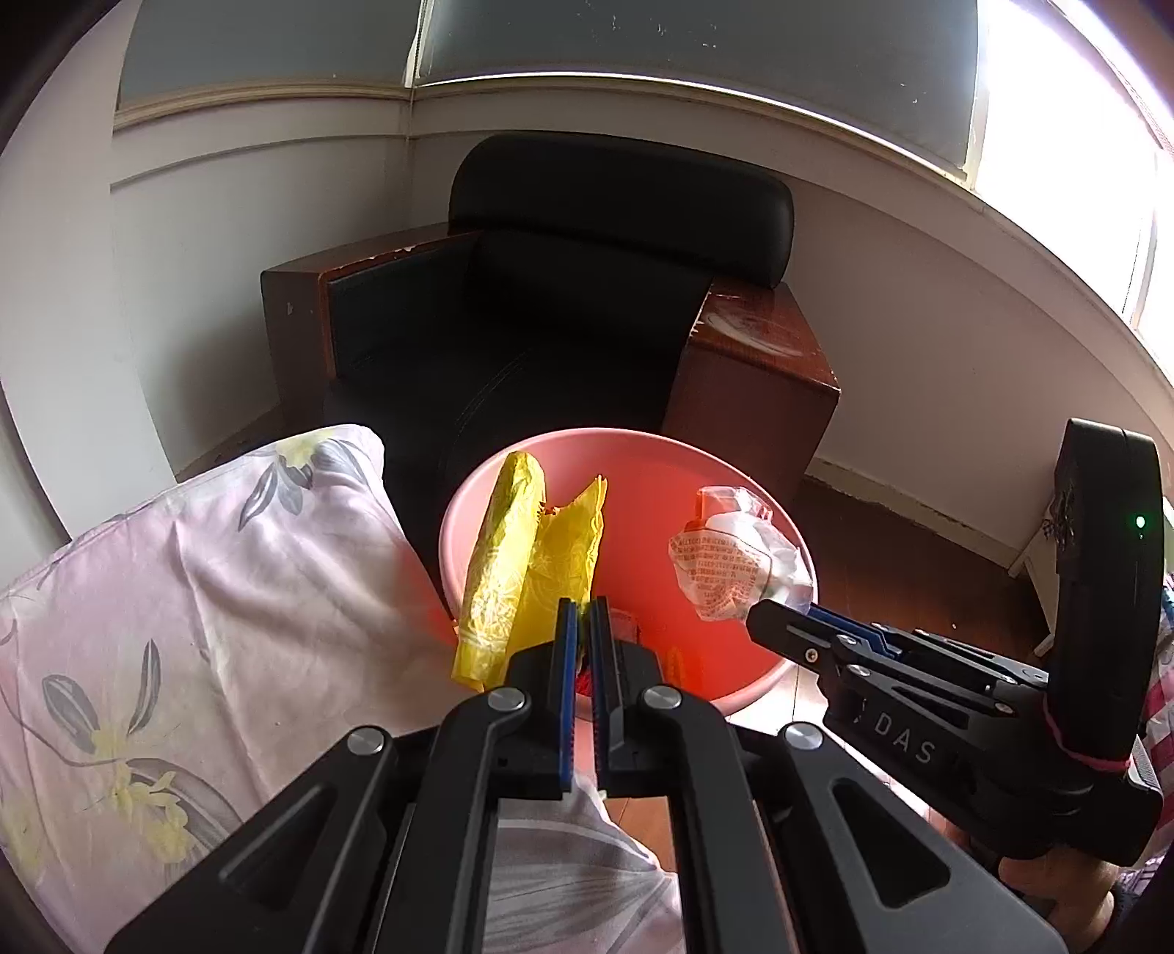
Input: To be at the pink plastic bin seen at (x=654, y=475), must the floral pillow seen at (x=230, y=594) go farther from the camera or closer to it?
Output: Farther.
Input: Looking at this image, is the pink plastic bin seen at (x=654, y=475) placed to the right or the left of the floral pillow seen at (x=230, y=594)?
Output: Right.
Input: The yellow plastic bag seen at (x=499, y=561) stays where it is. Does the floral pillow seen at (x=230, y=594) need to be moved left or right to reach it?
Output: Right.
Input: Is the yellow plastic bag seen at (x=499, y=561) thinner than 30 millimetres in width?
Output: Yep.
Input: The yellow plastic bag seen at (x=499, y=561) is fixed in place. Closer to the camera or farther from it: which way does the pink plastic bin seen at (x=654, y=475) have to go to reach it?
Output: Closer.
